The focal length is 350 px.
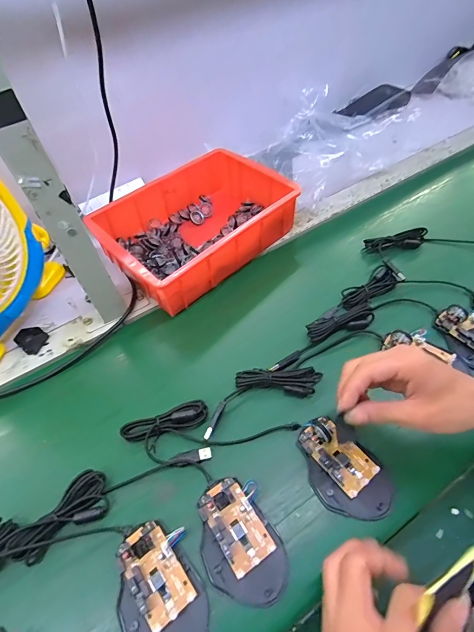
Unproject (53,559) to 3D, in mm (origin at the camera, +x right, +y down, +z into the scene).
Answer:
(-178, 236, 340)

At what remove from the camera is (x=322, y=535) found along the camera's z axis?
0.342 m

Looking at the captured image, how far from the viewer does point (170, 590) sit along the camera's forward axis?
0.317m

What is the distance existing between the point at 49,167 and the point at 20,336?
0.262 meters

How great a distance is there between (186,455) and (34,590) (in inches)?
7.11

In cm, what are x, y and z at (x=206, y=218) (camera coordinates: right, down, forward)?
(-5.7, -18.1, 64.9)

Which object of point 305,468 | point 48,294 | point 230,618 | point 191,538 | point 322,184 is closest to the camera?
point 230,618

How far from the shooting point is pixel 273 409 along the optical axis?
0.429 meters

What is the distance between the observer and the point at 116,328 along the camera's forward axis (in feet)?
1.691

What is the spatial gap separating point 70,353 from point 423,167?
2.428 ft

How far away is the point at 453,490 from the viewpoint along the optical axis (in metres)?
0.356

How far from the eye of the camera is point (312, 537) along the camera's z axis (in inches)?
13.47

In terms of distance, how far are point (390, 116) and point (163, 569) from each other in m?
0.723

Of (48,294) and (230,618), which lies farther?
(48,294)

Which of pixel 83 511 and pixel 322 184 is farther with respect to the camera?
pixel 322 184

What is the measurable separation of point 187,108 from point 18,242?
434 millimetres

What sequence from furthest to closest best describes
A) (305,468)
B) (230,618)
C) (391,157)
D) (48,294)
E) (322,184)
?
(391,157)
(322,184)
(48,294)
(305,468)
(230,618)

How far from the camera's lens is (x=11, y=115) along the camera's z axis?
0.299 meters

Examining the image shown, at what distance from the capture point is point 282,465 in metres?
0.385

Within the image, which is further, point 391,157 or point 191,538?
point 391,157

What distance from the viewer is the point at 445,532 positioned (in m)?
0.339

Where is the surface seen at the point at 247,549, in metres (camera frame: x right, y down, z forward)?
(0.010, 0.221, 0.332)

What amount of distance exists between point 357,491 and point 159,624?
21.5 centimetres
